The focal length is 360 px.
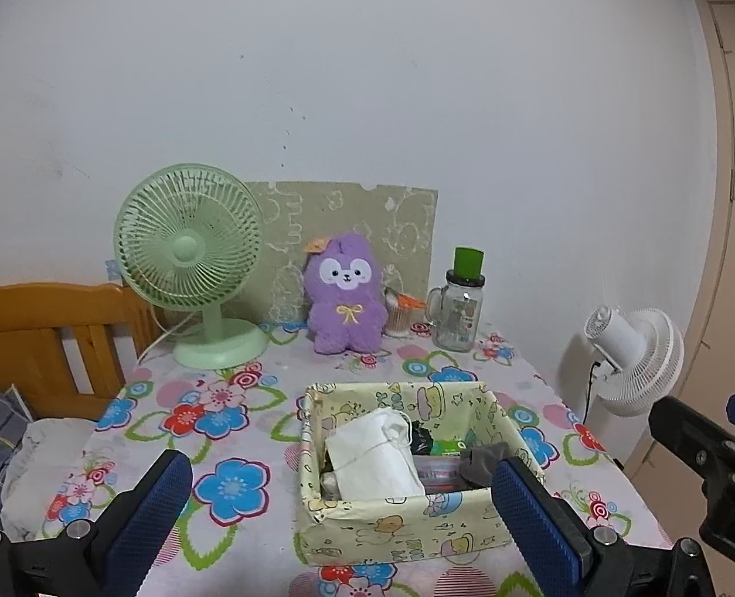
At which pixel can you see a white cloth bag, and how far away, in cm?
(374,460), 25.5 cm

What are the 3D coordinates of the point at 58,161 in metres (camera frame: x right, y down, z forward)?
(-0.623, -0.320, 0.504)

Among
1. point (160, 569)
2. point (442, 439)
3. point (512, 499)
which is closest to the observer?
point (512, 499)

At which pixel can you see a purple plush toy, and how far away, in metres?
(348, 299), 0.603 metres

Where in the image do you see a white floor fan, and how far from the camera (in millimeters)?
[635,357], 673 millimeters

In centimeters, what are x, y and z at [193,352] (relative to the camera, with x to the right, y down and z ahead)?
(-28.6, 8.3, 54.2)

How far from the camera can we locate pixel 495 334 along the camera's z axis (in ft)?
2.414

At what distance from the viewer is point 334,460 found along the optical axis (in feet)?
0.915

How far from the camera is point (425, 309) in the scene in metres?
0.739

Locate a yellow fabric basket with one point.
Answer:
(395,533)

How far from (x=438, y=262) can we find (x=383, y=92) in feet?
1.179

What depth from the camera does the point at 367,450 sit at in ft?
0.860

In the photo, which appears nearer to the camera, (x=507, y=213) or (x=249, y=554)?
(x=249, y=554)

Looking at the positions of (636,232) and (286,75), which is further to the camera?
(636,232)

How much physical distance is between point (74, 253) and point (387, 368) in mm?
686

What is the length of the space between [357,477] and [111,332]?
0.673m

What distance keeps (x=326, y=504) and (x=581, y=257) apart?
33.41 inches

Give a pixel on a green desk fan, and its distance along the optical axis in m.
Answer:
(190, 269), 0.434 m

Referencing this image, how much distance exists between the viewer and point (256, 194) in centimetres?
63.1

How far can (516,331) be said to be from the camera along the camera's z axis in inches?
32.57

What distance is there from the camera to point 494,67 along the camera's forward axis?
1.999ft

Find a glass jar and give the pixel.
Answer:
[459,310]

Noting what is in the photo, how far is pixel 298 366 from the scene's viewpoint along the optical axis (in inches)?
22.09
